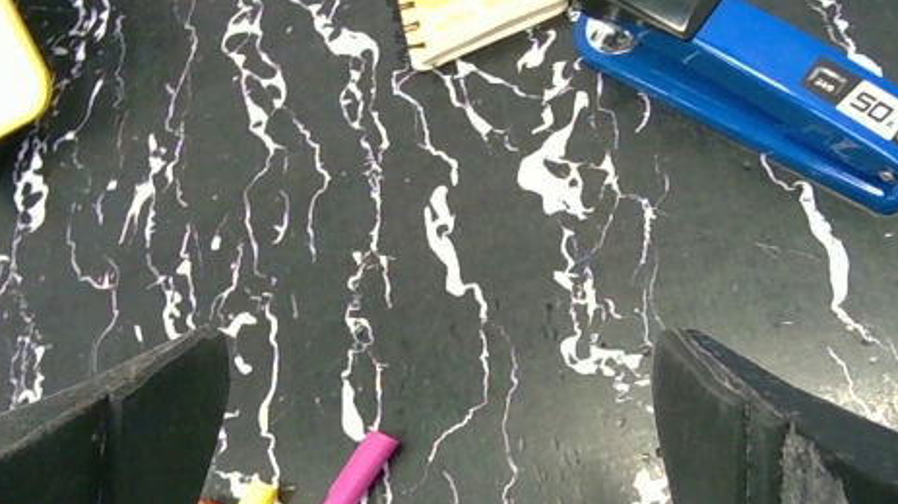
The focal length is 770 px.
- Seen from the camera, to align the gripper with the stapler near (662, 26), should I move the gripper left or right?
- right
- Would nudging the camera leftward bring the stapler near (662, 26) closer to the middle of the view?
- no
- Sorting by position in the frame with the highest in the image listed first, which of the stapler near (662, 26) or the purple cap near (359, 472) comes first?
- the stapler
